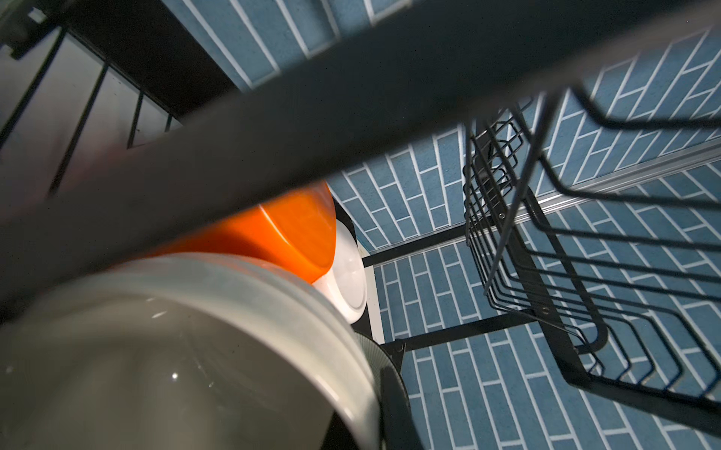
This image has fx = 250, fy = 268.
1. Which object has the greater depth, the spot at pixel (529, 360) or the spot at pixel (409, 279)?
spot at pixel (409, 279)
2. What distance is the spot at pixel (450, 148) from the camera at, in centimetres? Digits only.
44.3
3. How far is the spot at pixel (478, 395) from me, looking through this camera, in centimetres? Digits only.
50.7
4. What's the depth to the spot at pixel (459, 143), in centimetres? Digits only.
43.5
5. Tell me if the spot at pixel (485, 324) is nearer to the camera than 60 centimetres. (Y/N)
Y
6. need distance the spot at pixel (409, 279) to the spot at pixel (450, 148)
Report lengths in centimetres. Digits only.
34.1
7. Tell me how far into the scene the spot at pixel (402, 350) sits, measured from the camera. Report lengths in centimetres. Digits only.
26.4
8. how far is it the spot at pixel (485, 324) to the spot at pixel (402, 350)
Report lengths in centimetres. Digits only.
8.5
